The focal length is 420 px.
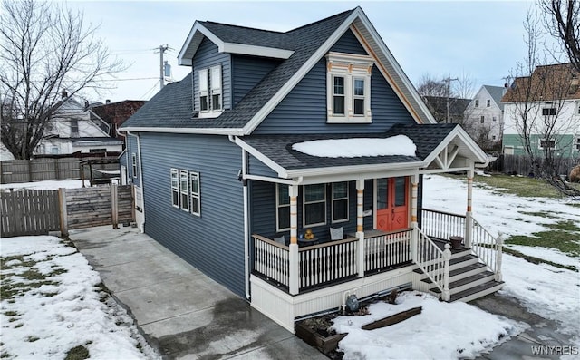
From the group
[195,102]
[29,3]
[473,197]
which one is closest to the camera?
[195,102]

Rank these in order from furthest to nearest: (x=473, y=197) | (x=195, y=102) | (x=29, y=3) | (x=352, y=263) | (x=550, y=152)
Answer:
(x=29, y=3), (x=473, y=197), (x=195, y=102), (x=352, y=263), (x=550, y=152)

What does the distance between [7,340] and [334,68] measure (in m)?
9.01

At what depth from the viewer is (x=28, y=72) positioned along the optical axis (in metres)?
29.8

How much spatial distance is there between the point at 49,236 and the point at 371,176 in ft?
40.0

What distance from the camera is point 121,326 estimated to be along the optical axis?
27.1ft

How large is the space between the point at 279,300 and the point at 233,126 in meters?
3.93

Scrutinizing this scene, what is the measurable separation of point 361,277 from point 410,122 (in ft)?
17.9

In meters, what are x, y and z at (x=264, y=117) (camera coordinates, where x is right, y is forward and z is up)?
(-0.58, 9.39, 1.41)

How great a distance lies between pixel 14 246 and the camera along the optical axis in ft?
44.2

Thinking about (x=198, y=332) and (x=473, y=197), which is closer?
(x=198, y=332)

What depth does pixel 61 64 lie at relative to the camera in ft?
99.0

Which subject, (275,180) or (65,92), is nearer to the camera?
(275,180)

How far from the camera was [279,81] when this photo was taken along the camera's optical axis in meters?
9.98

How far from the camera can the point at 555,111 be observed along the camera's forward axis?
842cm

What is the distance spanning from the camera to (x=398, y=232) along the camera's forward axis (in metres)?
9.93

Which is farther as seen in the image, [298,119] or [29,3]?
[29,3]

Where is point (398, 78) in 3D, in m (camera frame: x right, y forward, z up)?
(3.05, 11.70, 2.86)

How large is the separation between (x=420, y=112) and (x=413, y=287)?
528 cm

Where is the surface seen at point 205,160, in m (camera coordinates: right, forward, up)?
(-2.26, 11.10, 0.53)

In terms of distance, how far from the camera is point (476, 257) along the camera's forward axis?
11141 millimetres

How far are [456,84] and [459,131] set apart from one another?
5304cm

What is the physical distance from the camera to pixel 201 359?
7.15 m
